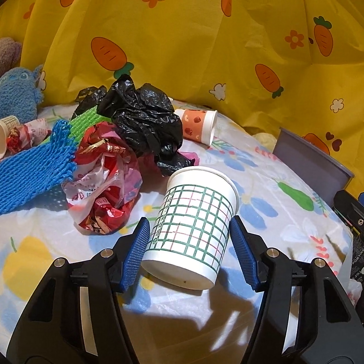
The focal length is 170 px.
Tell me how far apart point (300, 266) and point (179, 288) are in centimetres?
8.9

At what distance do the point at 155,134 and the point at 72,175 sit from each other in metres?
0.084

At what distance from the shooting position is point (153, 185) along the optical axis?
198mm

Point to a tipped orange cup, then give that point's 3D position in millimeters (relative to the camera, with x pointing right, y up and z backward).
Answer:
[197, 126], at (28, 100, -293)

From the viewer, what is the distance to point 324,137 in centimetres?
45.2

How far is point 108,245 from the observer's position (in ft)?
0.419

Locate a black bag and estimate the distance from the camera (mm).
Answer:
[142, 118], 145 mm

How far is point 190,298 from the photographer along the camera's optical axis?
4.26 inches

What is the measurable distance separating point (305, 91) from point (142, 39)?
641mm

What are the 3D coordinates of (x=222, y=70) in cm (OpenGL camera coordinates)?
(11.3, 31.9, -40.0)

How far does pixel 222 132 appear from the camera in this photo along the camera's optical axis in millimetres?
386

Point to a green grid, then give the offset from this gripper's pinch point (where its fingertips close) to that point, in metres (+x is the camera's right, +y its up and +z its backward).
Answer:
(200, 196), offset (0.006, 0.023, 0.018)

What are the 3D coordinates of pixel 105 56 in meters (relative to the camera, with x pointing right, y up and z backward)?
(-0.225, 0.353, -0.350)

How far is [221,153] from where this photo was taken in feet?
1.035

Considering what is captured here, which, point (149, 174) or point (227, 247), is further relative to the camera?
point (149, 174)

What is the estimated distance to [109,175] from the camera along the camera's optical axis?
13.1cm

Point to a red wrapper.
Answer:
(105, 179)

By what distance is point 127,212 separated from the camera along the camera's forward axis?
150mm

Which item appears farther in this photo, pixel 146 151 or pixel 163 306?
pixel 146 151

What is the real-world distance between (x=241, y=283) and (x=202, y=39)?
492mm
